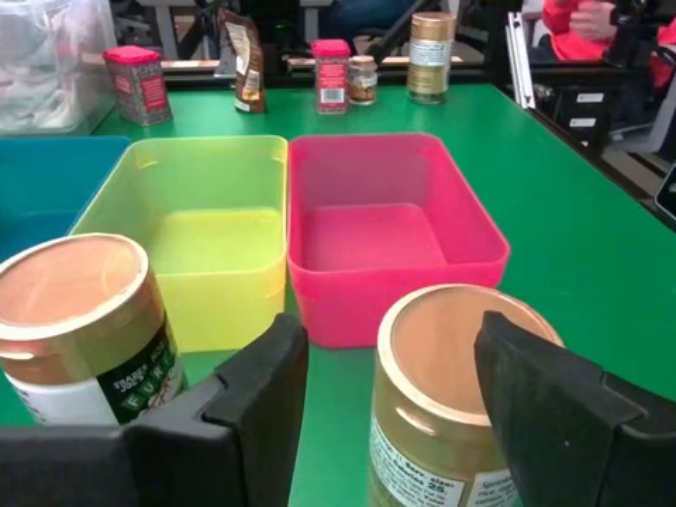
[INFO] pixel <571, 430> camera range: 2.6in
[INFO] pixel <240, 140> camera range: 15.2in
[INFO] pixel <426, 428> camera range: 4.9in
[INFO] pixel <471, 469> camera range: 4.9in
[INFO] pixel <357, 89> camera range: 26.1in
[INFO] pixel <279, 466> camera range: 3.1in
